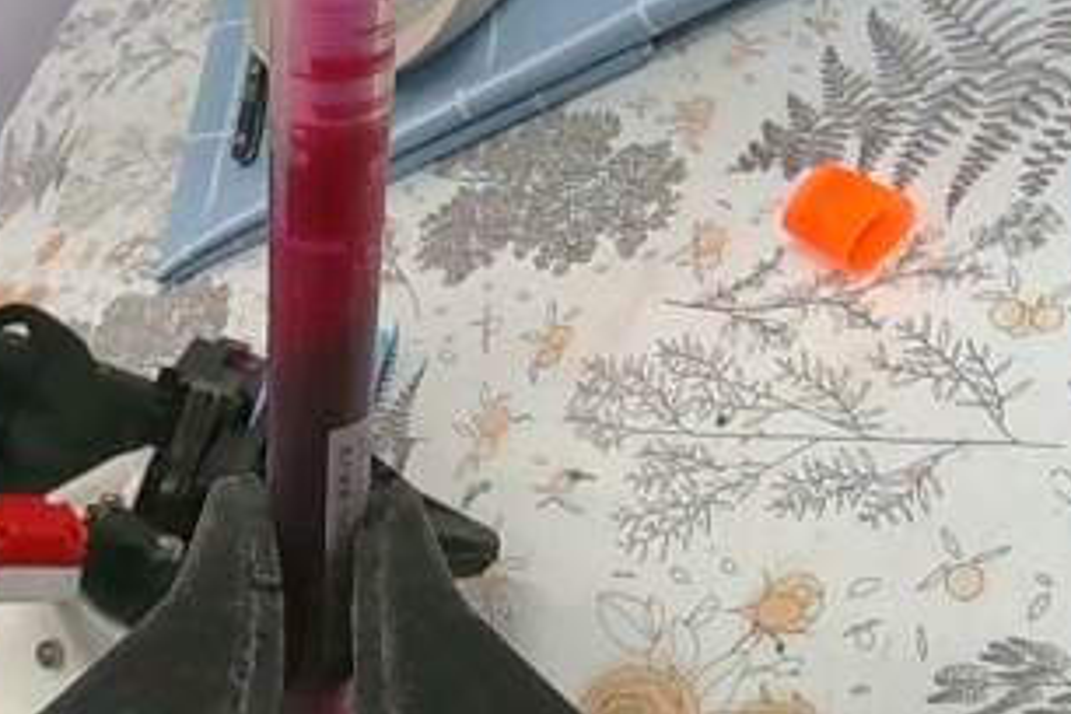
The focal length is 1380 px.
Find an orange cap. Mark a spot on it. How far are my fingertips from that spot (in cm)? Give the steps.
Where the fingertips would meet: at (328, 518), depth ≈ 14.9 cm
Orange cap: at (848, 218), depth ≈ 40.5 cm
Ahead = object depth − fingertip depth = 40.5 − 14.9 = 25.6 cm
Right of the fingertips ≈ 15.1 cm
Down from the fingertips ≈ -5.5 cm
Total distance = √(ahead² + right² + down²) = √(25.6² + 15.1² + (-5.5)²) = 30.2 cm
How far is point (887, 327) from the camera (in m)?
0.391
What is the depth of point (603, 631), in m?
0.402
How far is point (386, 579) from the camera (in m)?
0.112
